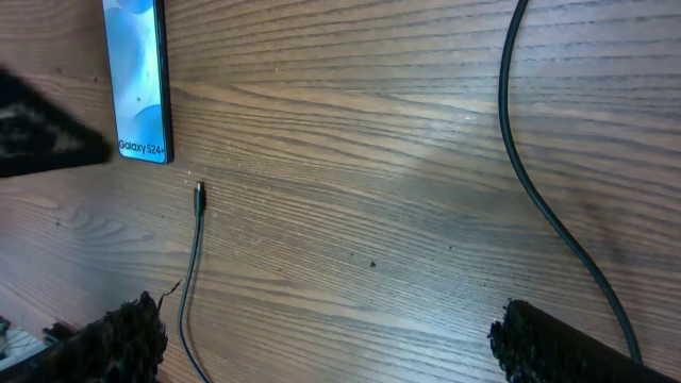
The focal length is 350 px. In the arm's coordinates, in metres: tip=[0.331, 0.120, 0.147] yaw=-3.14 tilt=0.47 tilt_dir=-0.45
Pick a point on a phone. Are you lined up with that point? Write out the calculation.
Phone: pixel (133, 16)
Going straight down, the gripper lands at: (434, 194)
Offset right in the image ~ -0.274 m
Offset up in the image ~ 0.136 m
Image right, in the arm's axes = (cos(yaw), sin(yaw)) = (cos(-3.14), sin(-3.14)) = (-1.000, -0.002)
Image up, in the arm's axes = (-sin(yaw), cos(yaw)) = (0.002, -1.000)
Move = offset right * image right + offset up * image up = -0.274 * (-1.000, -0.002) + 0.136 * (0.002, -1.000) = (0.274, -0.135) m
Target = tip + move = (0.331, 0.120) + (0.274, -0.135) = (0.605, -0.015) m
Length of the move = sqrt(0.274**2 + (-0.135)**2) = 0.305 m
Lined up (within 0.02 m)? 0.305 >= 0.02, so no
